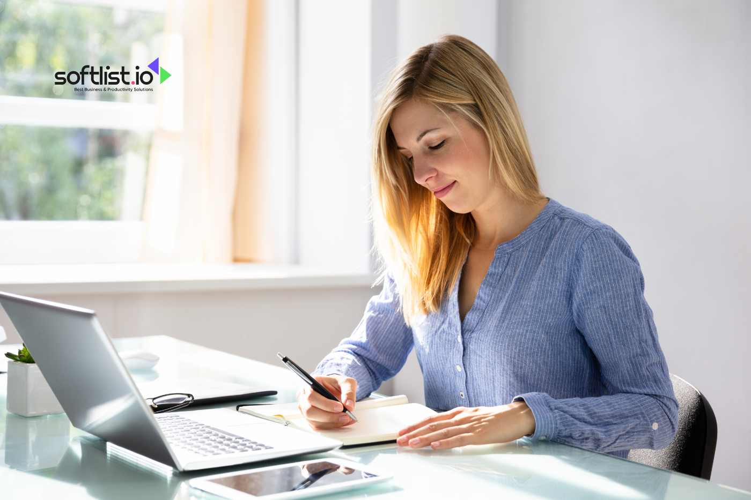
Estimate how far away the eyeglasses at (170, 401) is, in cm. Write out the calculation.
Endpoints: (150, 406), (194, 396)
True size ≈ 5.9 cm
Apparent size = sqrt((194 - 150)^2 + (406 - 396)^2) = 45 px
Focal length ≈ 1770 px
Distance from the camera = focal length * true size / apparent size = 1770 * 5.9 / 45 = 232.1 cm
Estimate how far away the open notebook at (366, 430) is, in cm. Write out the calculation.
Endpoints: (255, 416), (426, 406)
True size ≈ 21.7 cm
Apparent size = sqrt((426 - 255)^2 + (416 - 406)^2) = 171 px
Distance from the camera = focal length * true size / apparent size = 1770 * 21.7 / 171 = 224.6 cm
